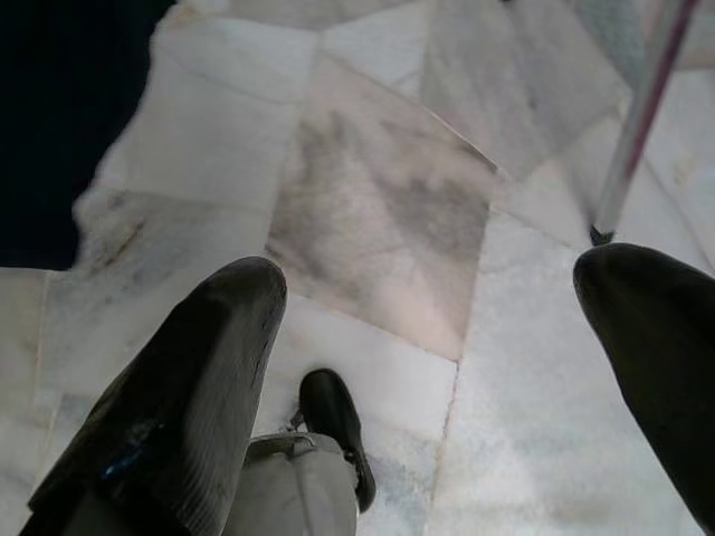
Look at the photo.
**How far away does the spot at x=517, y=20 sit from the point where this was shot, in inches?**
26.9in

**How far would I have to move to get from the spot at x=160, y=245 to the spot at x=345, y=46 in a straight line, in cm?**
39.9cm

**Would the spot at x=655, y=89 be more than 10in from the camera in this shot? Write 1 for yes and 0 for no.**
1

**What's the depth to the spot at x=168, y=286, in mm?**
626mm

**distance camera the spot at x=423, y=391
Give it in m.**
0.612m

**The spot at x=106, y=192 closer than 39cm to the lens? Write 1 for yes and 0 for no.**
0

